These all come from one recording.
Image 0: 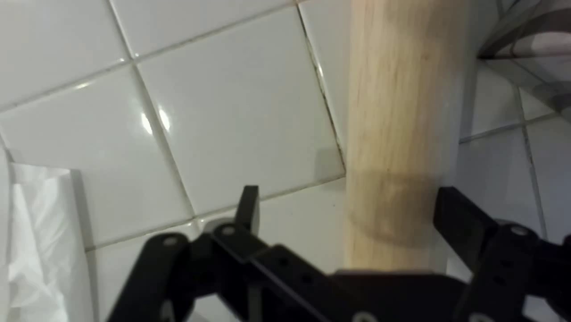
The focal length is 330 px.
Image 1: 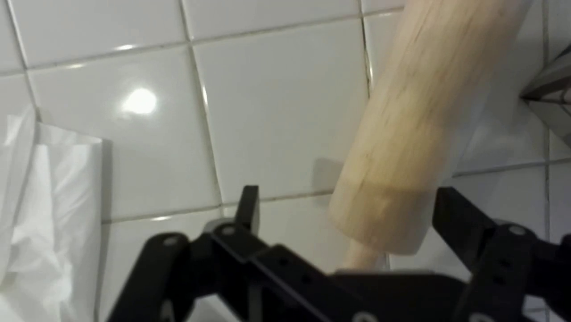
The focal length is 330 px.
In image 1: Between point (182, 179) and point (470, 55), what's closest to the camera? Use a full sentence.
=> Comparing how far point (182, 179) and point (470, 55) are from the camera, the nearer is point (470, 55).
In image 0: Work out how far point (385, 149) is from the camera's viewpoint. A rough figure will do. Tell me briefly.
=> The camera depth at point (385, 149) is 16 cm.
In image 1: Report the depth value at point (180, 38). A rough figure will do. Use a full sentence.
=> The estimated depth of point (180, 38) from the camera is 21 cm.
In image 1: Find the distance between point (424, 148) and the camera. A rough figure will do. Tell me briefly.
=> Point (424, 148) is at a depth of 16 cm.
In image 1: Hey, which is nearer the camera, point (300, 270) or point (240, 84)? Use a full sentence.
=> For point (300, 270) versus point (240, 84), closer to the camera is point (300, 270).
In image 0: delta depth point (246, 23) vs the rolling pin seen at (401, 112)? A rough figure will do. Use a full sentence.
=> Behind the rolling pin seen at (401, 112), at a greater camera distance, sits point (246, 23), by 5 cm.
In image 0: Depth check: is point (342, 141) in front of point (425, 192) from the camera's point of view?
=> No
